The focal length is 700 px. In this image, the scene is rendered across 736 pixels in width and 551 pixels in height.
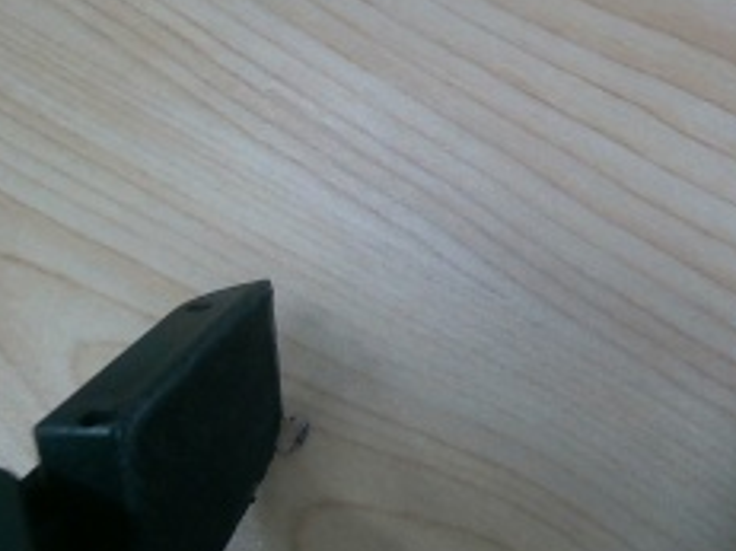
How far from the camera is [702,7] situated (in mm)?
135

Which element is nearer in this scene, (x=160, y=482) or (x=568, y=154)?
(x=160, y=482)

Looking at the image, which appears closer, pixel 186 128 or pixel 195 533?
pixel 195 533

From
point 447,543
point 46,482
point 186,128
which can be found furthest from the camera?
point 186,128

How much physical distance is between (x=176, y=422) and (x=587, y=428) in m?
0.06

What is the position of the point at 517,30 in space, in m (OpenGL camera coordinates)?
(0.031, 0.050, -0.139)

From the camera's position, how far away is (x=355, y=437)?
0.10 m

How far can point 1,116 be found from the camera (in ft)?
0.48

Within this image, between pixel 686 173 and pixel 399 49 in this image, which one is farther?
pixel 399 49

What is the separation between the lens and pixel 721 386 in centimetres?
9.7

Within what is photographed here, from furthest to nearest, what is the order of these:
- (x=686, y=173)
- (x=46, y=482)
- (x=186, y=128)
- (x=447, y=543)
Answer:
(x=186, y=128) > (x=686, y=173) > (x=447, y=543) > (x=46, y=482)

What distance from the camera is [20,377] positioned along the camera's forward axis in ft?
0.39

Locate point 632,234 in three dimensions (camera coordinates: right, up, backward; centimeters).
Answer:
(4.5, 0.7, -11.2)

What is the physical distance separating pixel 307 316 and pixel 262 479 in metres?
0.03

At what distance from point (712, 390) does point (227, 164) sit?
92 millimetres

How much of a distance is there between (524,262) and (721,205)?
0.04 meters

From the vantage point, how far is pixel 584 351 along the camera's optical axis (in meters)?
0.10

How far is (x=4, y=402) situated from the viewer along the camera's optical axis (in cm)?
11.7

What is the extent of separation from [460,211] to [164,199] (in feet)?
0.17

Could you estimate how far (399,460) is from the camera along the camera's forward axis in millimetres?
101

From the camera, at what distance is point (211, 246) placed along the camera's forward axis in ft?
0.41

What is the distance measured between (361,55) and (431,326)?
0.201ft

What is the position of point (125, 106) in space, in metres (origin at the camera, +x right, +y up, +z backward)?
(-0.046, 0.032, -0.144)
